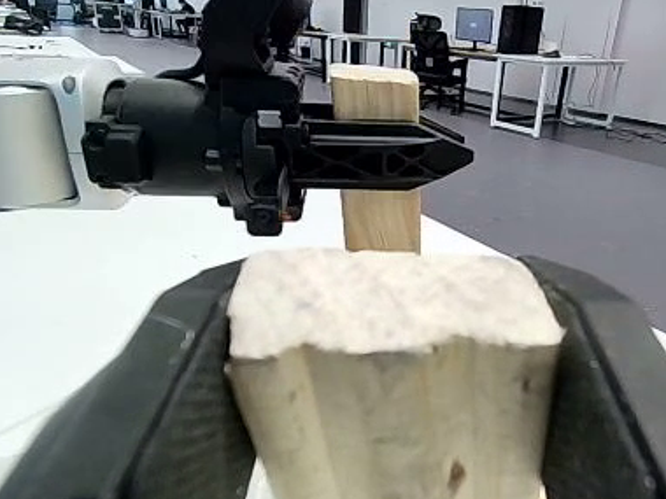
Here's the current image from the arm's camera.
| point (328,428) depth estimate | 7 cm |
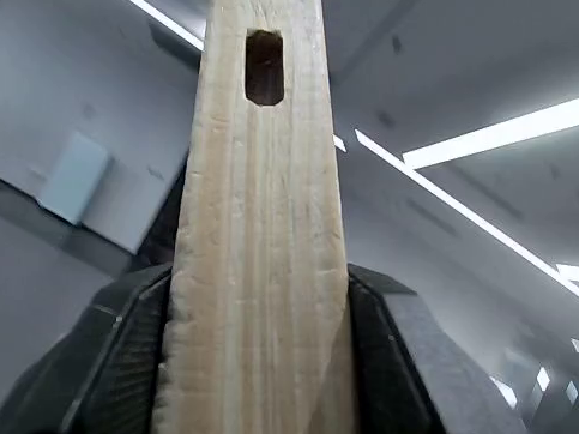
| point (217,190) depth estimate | 9 cm |
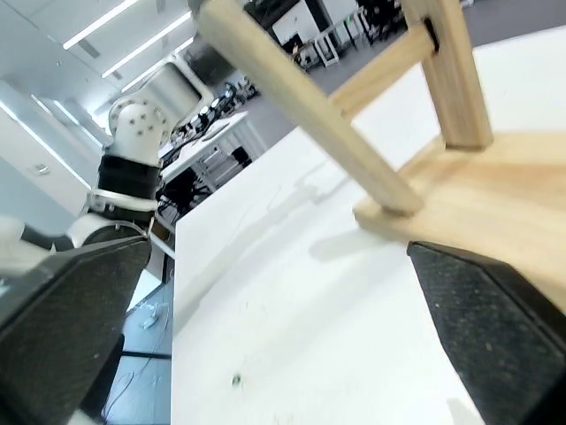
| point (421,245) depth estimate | 9 cm |
